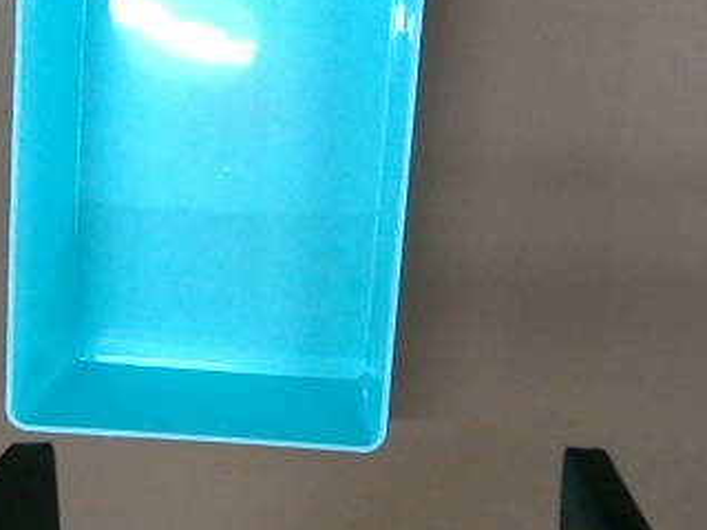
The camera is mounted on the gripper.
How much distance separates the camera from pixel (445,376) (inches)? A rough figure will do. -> about 26 inches
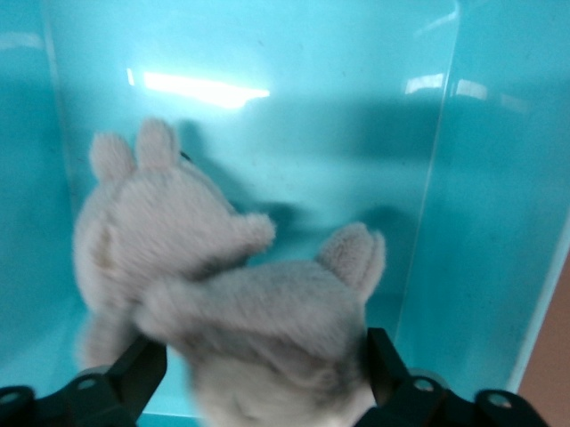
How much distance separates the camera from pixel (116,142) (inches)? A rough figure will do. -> about 6 inches
